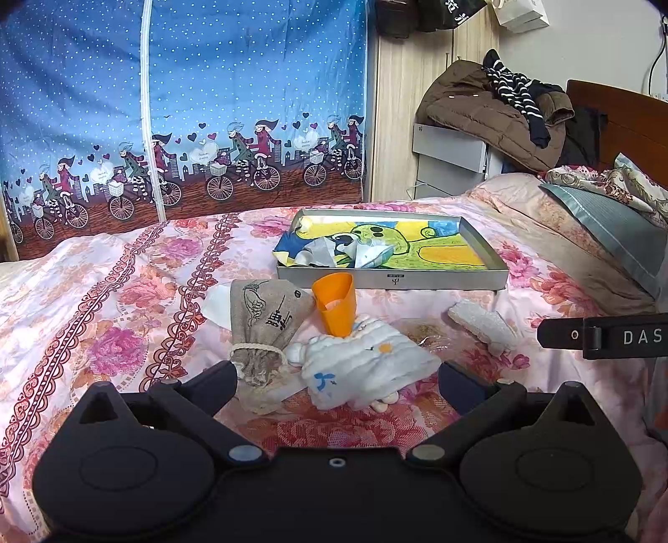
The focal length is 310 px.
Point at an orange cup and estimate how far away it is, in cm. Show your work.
Location: (335, 289)
Endpoints: (317, 308), (355, 302)
Apparent size = √((355 − 317)² + (308 − 302)²) = 38 px
True size ≈ 4.6 cm
Distance from the camera = focal length × true size / apparent size = 310 × 4.6 / 38 = 37.5 cm
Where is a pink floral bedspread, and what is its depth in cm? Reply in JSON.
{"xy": [110, 308], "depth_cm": 37.1}
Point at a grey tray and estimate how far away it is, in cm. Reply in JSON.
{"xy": [492, 277], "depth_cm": 44.3}
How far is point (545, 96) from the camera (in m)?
0.768
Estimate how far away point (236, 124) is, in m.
0.966
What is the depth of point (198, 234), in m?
0.607
